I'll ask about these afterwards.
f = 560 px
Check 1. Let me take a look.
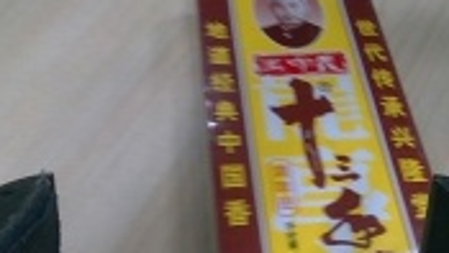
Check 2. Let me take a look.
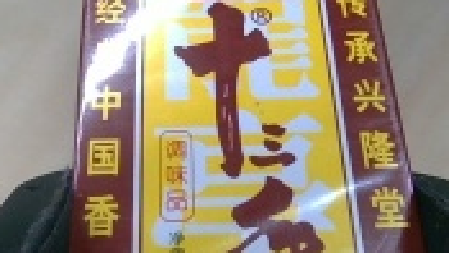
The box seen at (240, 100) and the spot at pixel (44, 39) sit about 137 mm from each other.
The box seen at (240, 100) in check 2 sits 86 mm from the camera.
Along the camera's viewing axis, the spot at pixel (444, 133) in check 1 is 188 mm out.
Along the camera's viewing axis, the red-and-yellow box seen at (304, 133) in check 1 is 152 mm out.
